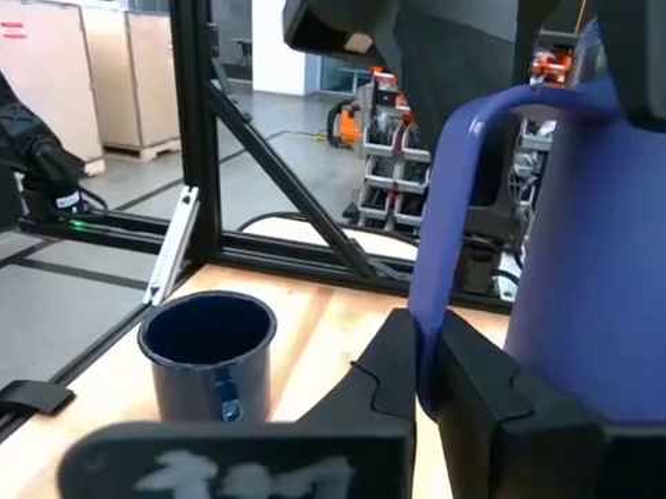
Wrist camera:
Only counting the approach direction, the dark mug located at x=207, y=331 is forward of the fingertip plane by 0.238 m.
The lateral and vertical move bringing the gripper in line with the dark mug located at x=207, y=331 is 0.157 m left and 0.143 m down.
